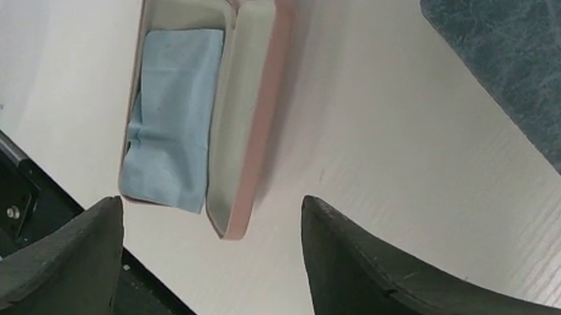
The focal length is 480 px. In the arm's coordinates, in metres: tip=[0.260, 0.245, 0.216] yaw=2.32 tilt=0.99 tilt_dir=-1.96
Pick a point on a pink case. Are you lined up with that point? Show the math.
Pink case: pixel (256, 26)
Where the gripper would land if it went straight down: (379, 167)
Gap right in the picture ≈ -0.068 m
Gap up in the picture ≈ 0.093 m
Picture right, in the arm's axes = (cos(yaw), sin(yaw)) = (cos(2.32), sin(2.32)) = (-0.681, 0.732)
Picture up, in the arm's axes = (-sin(yaw), cos(yaw)) = (-0.732, -0.681)
Move = gap right * picture right + gap up * picture up = -0.068 * (-0.681, 0.732) + 0.093 * (-0.732, -0.681) = (-0.022, -0.113) m
Target = tip + move = (0.260, 0.245) + (-0.022, -0.113) = (0.238, 0.132) m
Length of the move = sqrt((-0.022)^2 + (-0.113)^2) = 0.115 m
Lined up (within 0.02 m)? 0.115 >= 0.02, so no
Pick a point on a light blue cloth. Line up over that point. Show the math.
Light blue cloth: pixel (164, 167)
Where the gripper would land if it went straight down: (379, 167)
Gap right in the picture ≈ -0.151 m
Gap up in the picture ≈ -0.003 m
Picture right, in the arm's axes = (cos(yaw), sin(yaw)) = (cos(2.32), sin(2.32)) = (-0.681, 0.732)
Picture up, in the arm's axes = (-sin(yaw), cos(yaw)) = (-0.732, -0.681)
Move = gap right * picture right + gap up * picture up = -0.151 * (-0.681, 0.732) + (-0.003) * (-0.732, -0.681) = (0.105, -0.108) m
Target = tip + move = (0.260, 0.245) + (0.105, -0.108) = (0.365, 0.137) m
Length of the move = sqrt(0.105^2 + (-0.108)^2) = 0.151 m
Already lined up (within 0.02 m)? 0.151 >= 0.02, so no
